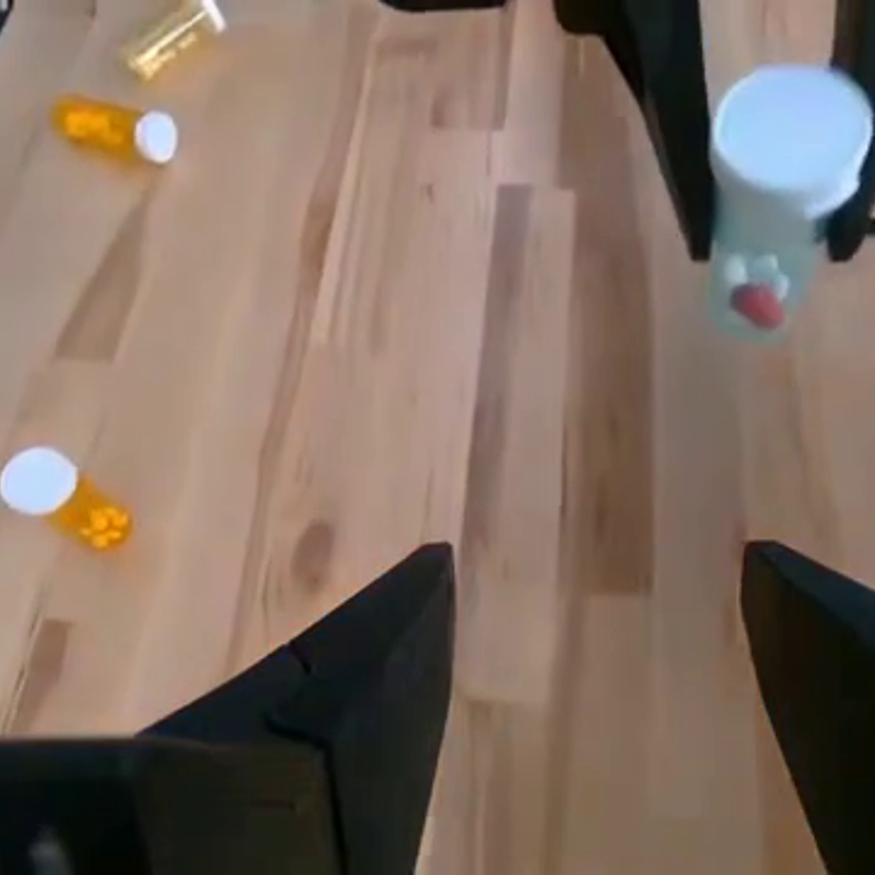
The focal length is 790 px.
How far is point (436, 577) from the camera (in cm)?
9.3
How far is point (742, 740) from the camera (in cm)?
33.0
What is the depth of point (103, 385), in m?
0.386
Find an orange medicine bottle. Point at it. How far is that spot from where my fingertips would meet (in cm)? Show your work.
Where the fingertips would meet: at (615, 574), depth ≈ 10.9 cm
Orange medicine bottle: at (125, 132), depth ≈ 43.7 cm
Forward = object depth − fingertip depth = 43.7 − 10.9 = 32.8 cm
Right of the fingertips ≈ -24.2 cm
Down from the fingertips ≈ -19.0 cm
Distance = √(forward² + right² + down²) = √(32.8² + (-24.2)² + (-19.0)²) = 45.0 cm
